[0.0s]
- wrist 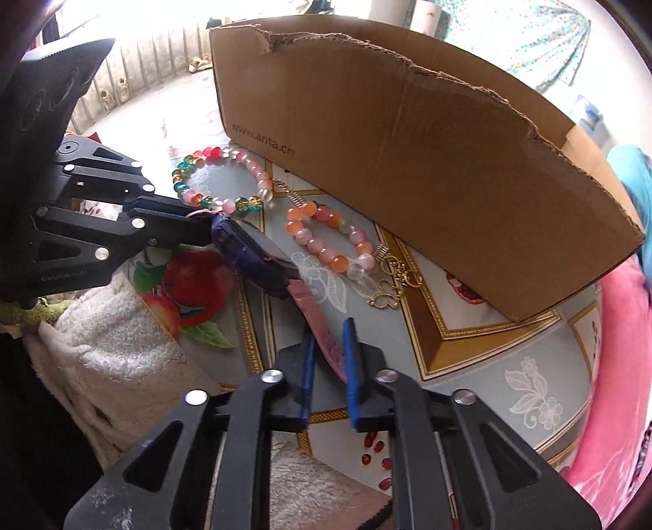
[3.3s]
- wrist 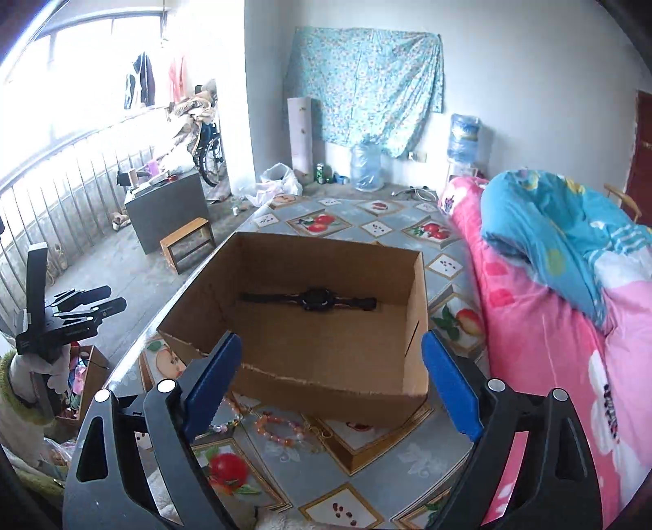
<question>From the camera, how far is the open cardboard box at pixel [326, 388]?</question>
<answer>Looks like 170 millimeters.</answer>
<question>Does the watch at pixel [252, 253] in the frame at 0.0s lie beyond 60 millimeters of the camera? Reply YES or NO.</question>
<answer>YES</answer>
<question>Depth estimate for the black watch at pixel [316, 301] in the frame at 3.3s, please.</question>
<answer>It's about 345 millimeters away.</answer>
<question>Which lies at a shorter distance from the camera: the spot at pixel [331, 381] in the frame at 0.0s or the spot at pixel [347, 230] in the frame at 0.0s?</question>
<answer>Closer: the spot at pixel [331, 381] in the frame at 0.0s</answer>
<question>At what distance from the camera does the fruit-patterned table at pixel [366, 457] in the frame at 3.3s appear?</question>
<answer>I'd estimate 189 millimeters.</answer>
